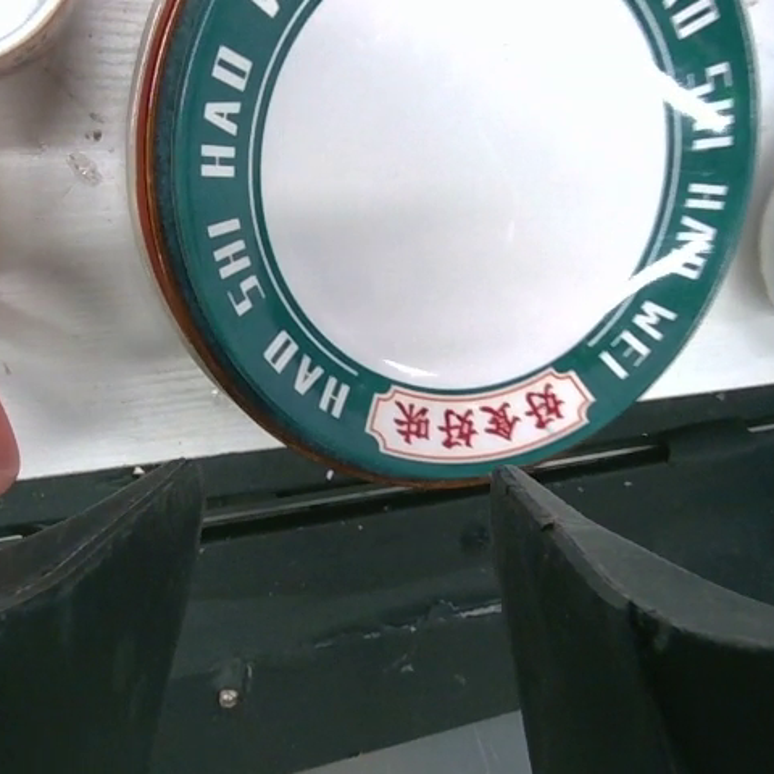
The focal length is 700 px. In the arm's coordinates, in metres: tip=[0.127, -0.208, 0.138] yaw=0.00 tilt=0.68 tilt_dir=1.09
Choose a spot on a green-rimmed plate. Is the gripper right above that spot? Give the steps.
Green-rimmed plate: pixel (463, 194)
Where the gripper would land: (268, 383)
Error right in the image ~ 0.074 m
Error up in the image ~ 0.057 m
Image right, in the arm's axes = (cos(yaw), sin(yaw)) = (cos(0.00), sin(0.00)) = (1.000, 0.000)
Image up, in the arm's axes = (-sin(yaw), cos(yaw)) = (0.000, 1.000)
Move = error right * image right + error up * image up = 0.074 * (1.000, 0.000) + 0.057 * (0.000, 1.000) = (0.074, 0.057) m
Goal = tip + move = (0.127, -0.208) + (0.074, 0.057) = (0.201, -0.151) m
Length of the move = sqrt(0.074**2 + 0.057**2) = 0.093 m
Lined up (within 0.02 m)? 0.093 >= 0.02, so no
